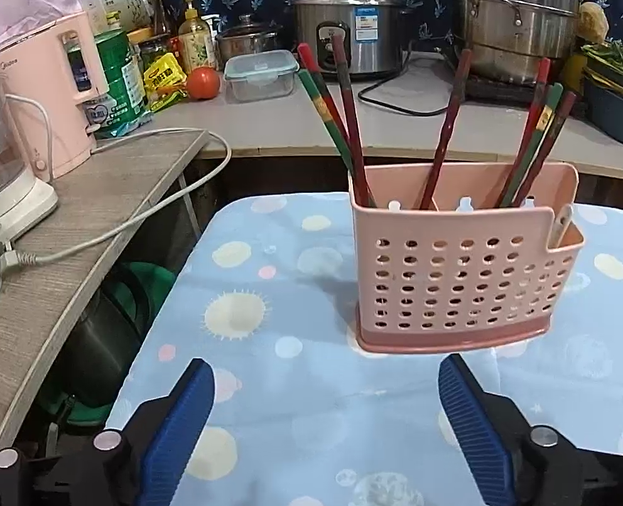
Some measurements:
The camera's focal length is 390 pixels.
> Straight-line distance, point [455, 380] to point [244, 452]?
A: 22.3 centimeters
B: 5.7 centimeters
C: 11.3 centimeters
D: 43.9 centimeters
A
> Quick one: depth of point [324, 22]?
A: 34.1 centimeters
B: 68.7 centimeters
B
> Report the depth value at point [286, 202].
A: 16.2 centimeters
B: 51.5 centimeters
C: 28.9 centimeters
B
> what depth is point [455, 380] at
A: 4.8 centimeters
B: 2.4 centimeters
C: 19.8 centimeters
D: 9.7 centimeters
D
> Tell me the distance from the viewpoint to point [513, 267].
A: 253.6 centimeters
B: 25.3 centimeters
C: 54.5 centimeters
D: 117.6 centimeters
B
